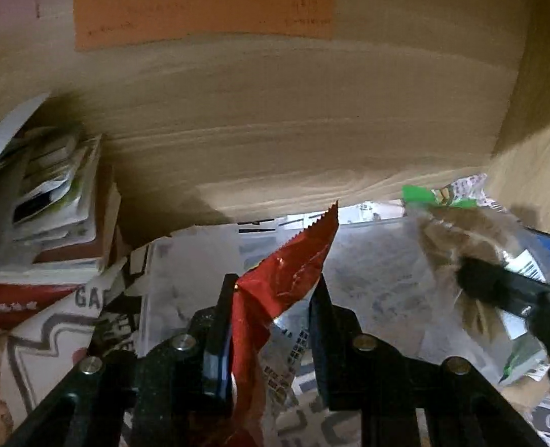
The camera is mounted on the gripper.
1. In this picture, how far from the camera is the point at <205, 4>? Answer in a sentence.
Its depth is about 182 millimetres.
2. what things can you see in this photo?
there's a red and silver packet, black gripper parts, a clear plastic bin, a pile of papers or booklets, some printed paper, a clear bag with something brown in it and an orange piece on the wooden panel.
3. depth from camera for the red snack packet at <276, 283>
Tell me briefly.
Approximately 102 millimetres.
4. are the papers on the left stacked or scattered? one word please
stacked
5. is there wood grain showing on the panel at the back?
yes, the back panel has visible wood grain.
6. The surface at <256, 138> or the surface at <123, 341>, farther from camera? Answer in a sentence.
The surface at <256, 138> is deeper.
7. How far does the camera sit from the wooden shelf nook at <327, 120>? Tell me briefly.
Around 283 millimetres.
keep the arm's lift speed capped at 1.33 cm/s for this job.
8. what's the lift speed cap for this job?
the lift speed is capped at 1.33 cm/s.
